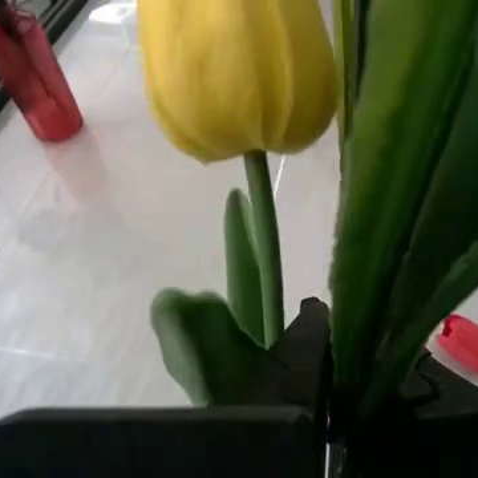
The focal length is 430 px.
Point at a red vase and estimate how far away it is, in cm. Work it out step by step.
Position in the image: (8, 31)
Endpoints: (3, 81), (53, 53)
Apparent span = √((53 − 3)² + (81 − 53)²) = 57 px
Physical span ≈ 5.1 cm
Depth = focal length × physical span ÷ apparent span = 430 × 5.1 ÷ 57 = 38.5 cm
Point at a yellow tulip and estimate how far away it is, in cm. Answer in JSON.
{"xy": [239, 61], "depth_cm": 8.1}
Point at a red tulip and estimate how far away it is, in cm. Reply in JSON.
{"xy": [472, 345], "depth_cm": 31.2}
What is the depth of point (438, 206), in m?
0.062
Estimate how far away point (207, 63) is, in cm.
8.3
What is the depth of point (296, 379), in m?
0.066
